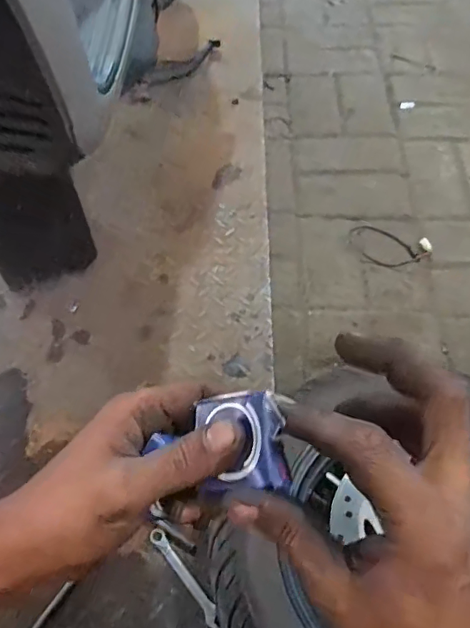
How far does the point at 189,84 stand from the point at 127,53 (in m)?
0.520

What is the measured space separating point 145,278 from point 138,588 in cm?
46.7

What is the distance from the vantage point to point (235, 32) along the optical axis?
130.3cm

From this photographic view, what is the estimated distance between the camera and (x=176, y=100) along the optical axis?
3.719ft

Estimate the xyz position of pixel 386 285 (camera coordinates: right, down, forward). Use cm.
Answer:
(24.9, -4.5, 86.1)

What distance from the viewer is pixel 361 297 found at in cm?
84.7

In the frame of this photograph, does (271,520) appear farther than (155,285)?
No

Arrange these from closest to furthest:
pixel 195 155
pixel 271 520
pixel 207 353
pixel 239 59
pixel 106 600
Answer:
pixel 271 520 → pixel 106 600 → pixel 207 353 → pixel 195 155 → pixel 239 59

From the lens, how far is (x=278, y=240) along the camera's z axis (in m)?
0.912

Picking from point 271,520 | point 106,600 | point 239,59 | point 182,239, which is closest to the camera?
point 271,520

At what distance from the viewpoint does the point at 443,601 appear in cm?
18.4

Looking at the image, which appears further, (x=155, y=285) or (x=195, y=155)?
(x=195, y=155)

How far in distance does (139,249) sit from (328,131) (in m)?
0.473

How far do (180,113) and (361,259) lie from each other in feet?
1.630

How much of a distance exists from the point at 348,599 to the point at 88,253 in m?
0.747

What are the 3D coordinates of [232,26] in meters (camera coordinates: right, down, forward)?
(-0.006, -0.679, 1.322)

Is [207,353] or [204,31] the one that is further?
[204,31]

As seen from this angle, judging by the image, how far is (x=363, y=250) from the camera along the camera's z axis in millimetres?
911

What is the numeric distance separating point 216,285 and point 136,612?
0.488m

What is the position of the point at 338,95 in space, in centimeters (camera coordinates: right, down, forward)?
(21.4, -44.6, 112.7)

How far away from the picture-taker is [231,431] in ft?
0.717

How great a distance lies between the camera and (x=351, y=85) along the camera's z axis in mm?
1147

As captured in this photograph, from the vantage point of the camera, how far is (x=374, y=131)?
3.502 ft
